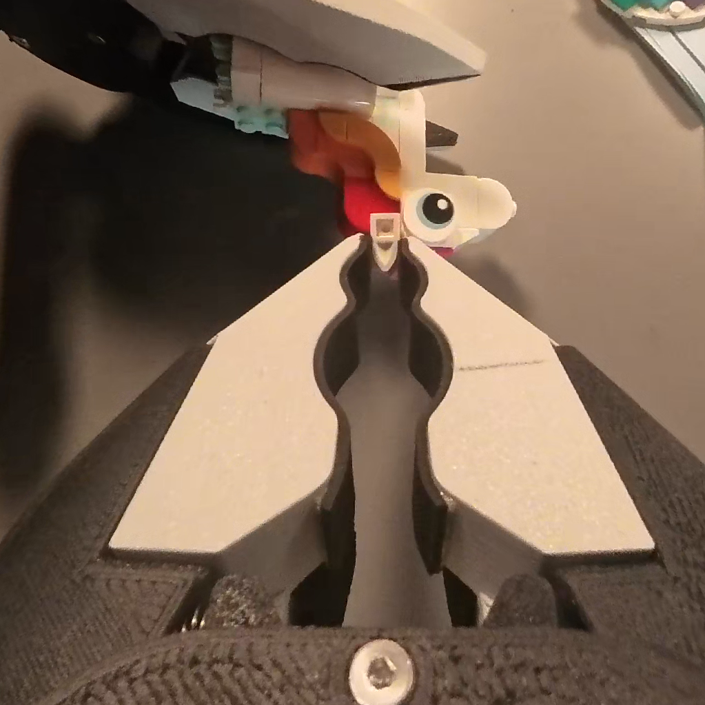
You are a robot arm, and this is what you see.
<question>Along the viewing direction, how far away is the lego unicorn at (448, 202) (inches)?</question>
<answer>6 in</answer>
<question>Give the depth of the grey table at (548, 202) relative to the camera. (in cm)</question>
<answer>19 cm</answer>
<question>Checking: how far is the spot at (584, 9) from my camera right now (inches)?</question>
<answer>8 in</answer>
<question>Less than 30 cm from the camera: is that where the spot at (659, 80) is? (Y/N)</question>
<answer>Y</answer>
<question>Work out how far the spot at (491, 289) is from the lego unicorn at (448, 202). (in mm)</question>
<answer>47 mm</answer>
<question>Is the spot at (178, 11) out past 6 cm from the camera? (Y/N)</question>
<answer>Y</answer>
